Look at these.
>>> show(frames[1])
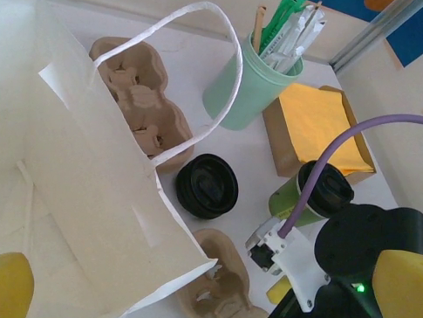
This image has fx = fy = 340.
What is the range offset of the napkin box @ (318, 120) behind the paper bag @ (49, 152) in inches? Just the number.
15.3
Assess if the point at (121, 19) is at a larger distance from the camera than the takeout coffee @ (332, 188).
Yes
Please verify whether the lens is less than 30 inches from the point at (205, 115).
Yes
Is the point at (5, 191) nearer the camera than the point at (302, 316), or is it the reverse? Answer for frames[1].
point at (302, 316)
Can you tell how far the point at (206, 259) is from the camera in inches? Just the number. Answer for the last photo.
7.3
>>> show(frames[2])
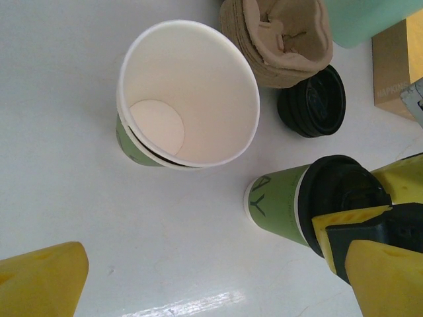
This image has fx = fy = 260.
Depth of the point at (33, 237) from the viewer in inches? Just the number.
8.3
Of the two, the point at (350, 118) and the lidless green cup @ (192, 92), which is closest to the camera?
lidless green cup @ (192, 92)
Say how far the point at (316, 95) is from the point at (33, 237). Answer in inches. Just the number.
13.5
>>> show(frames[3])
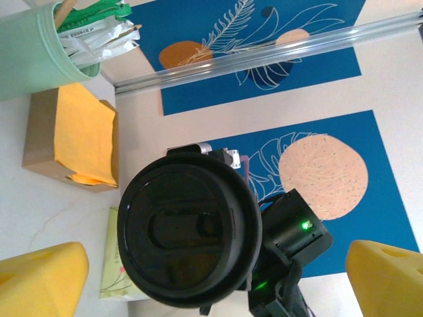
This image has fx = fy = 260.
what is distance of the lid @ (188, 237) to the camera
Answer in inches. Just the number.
5.3
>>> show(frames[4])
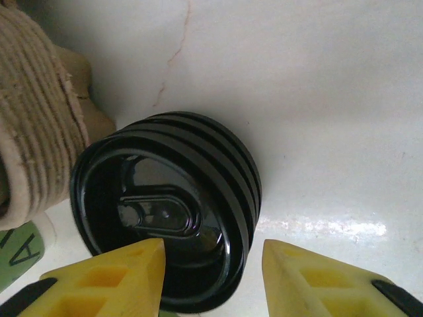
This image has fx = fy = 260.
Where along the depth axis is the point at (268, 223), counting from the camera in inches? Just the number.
6.2
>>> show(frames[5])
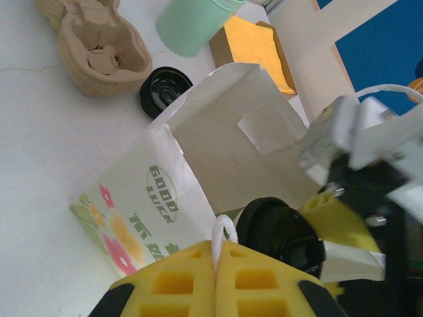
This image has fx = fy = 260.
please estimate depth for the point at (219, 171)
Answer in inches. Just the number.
11.3
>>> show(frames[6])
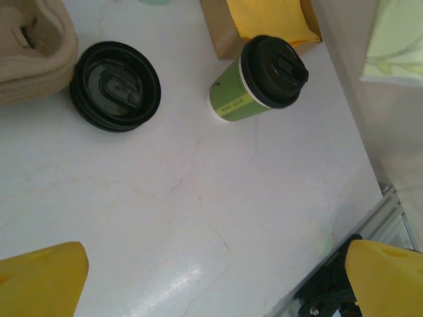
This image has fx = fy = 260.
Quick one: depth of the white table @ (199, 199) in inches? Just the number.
13.5
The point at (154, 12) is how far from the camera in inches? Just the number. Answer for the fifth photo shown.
20.5
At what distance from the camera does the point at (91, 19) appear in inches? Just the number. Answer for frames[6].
12.3
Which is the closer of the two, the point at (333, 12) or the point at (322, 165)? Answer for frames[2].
point at (322, 165)
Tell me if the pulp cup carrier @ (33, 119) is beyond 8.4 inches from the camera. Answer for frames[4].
No
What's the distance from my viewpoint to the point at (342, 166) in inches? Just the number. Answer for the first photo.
26.3
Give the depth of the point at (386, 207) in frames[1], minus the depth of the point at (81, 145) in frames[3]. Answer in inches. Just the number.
9.0
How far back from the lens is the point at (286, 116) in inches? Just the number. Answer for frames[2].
12.8
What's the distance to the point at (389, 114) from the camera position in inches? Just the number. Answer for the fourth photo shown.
4.5
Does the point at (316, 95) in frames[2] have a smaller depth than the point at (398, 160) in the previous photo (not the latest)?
No
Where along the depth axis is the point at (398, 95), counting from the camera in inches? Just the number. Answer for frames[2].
16.2
